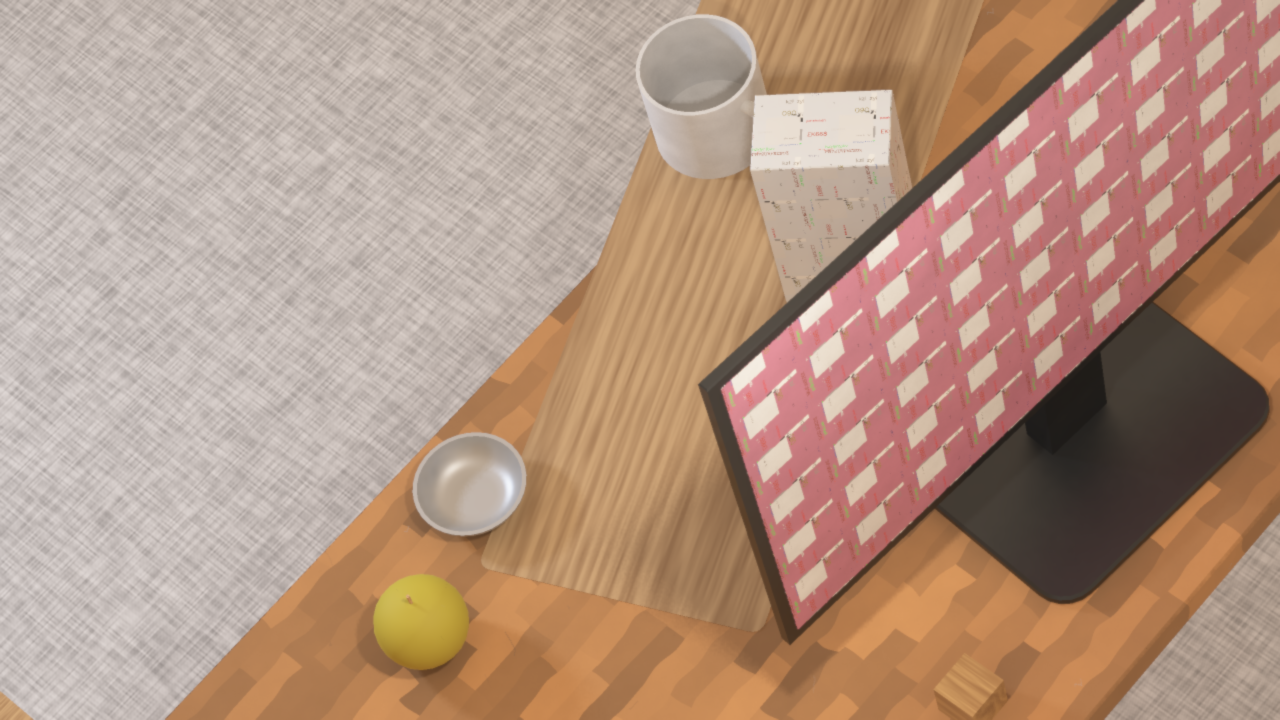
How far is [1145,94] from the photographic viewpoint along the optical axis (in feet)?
7.137

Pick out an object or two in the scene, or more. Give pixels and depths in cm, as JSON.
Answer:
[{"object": "box", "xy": [824, 174], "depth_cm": 239.6}, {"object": "monitor", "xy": [1019, 326], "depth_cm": 224.9}]

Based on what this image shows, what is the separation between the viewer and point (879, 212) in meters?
2.434

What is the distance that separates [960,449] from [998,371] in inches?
2.51

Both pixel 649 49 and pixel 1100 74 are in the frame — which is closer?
pixel 1100 74

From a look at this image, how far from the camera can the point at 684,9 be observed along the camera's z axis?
11.344ft

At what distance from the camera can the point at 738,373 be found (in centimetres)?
201.9

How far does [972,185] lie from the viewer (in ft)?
6.839

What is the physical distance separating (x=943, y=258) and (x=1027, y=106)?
0.108 m

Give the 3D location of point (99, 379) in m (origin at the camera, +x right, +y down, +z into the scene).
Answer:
(-0.519, 0.019, 3.361)

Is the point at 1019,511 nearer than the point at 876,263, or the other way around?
the point at 876,263

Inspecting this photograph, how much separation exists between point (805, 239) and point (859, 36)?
0.250 metres

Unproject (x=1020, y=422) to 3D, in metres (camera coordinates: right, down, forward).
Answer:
(0.255, 0.042, 2.342)

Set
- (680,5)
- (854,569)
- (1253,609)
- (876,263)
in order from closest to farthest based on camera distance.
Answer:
(876,263), (854,569), (1253,609), (680,5)

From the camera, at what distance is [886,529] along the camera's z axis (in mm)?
2292

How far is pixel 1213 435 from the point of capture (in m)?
2.424

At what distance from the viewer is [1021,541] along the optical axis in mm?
2410

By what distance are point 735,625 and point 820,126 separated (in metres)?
0.350
